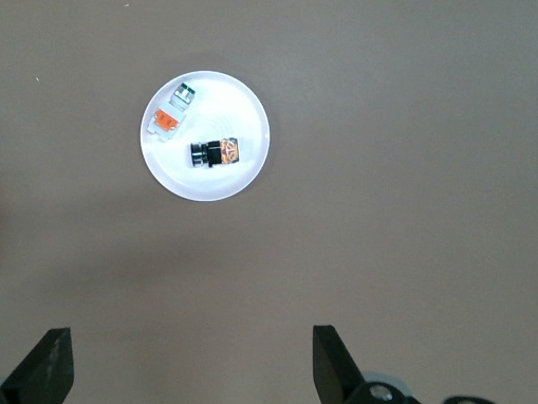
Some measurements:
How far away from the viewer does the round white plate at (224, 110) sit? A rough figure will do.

~59 centimeters

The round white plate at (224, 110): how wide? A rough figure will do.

~18 centimeters

